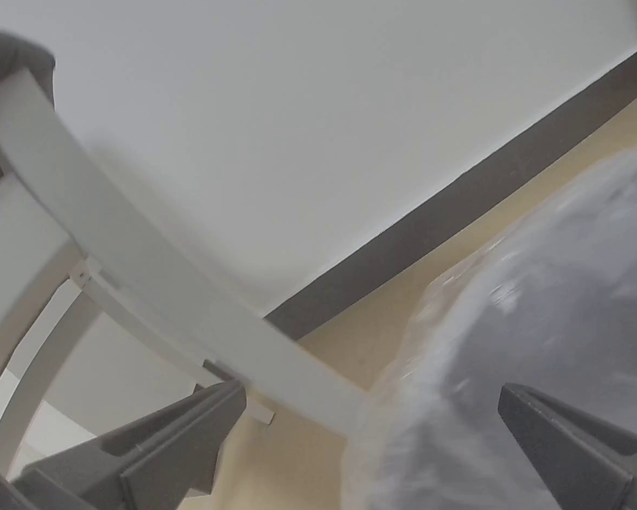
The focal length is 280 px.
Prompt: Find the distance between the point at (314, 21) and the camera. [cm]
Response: Approximately 33.2 cm.

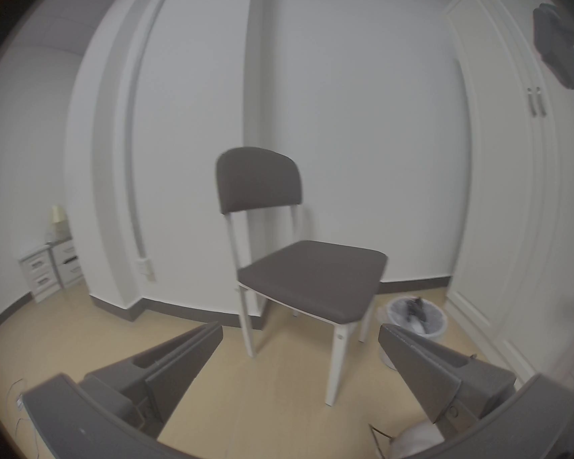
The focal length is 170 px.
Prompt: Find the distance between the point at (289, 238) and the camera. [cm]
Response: Approximately 95.7 cm.

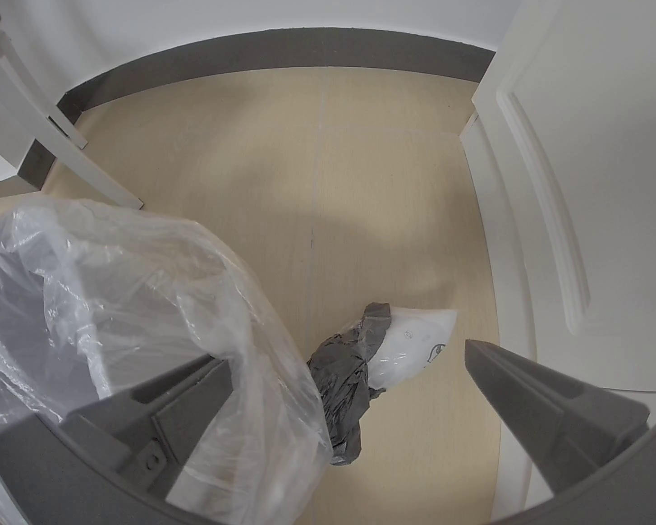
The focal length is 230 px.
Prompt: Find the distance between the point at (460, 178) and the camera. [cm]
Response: Approximately 33.4 cm.

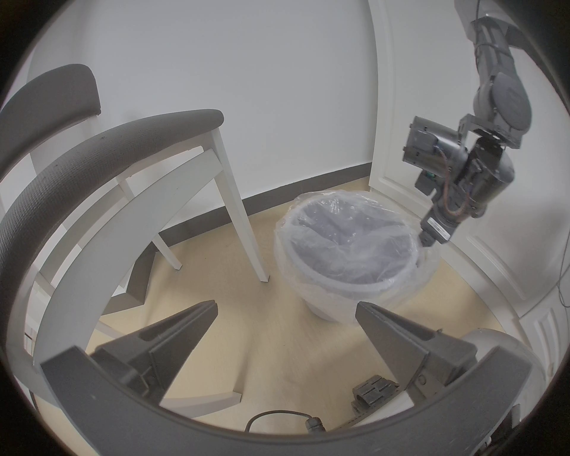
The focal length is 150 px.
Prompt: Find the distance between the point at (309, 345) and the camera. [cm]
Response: Approximately 30.9 cm.

